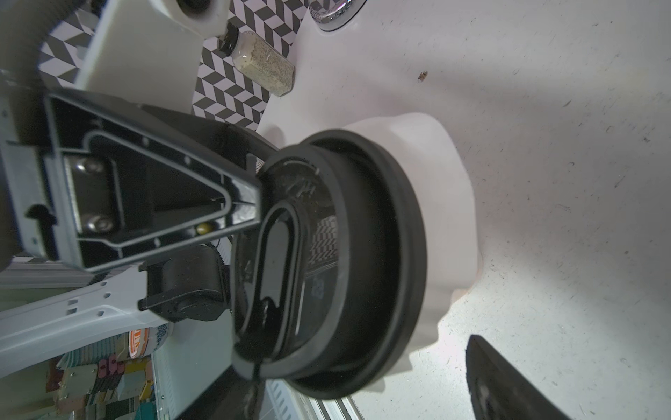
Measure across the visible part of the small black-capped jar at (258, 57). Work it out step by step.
Physical size ≈ 6.3 cm
Opposite edges: (244, 75), (270, 44)
Size in pixels = √((270 − 244)² + (75 − 44)²) = 40 px
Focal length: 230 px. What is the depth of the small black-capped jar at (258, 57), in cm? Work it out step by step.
Distance from the camera = focal length × physical size / size in pixels = 230 × 6.3 / 40 = 36.2 cm
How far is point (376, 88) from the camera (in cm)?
31.2
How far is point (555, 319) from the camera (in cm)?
17.4
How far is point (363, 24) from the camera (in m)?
0.347
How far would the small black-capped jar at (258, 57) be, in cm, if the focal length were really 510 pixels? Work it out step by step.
Distance from the camera = focal length × physical size / size in pixels = 510 × 6.3 / 40 = 80.3 cm
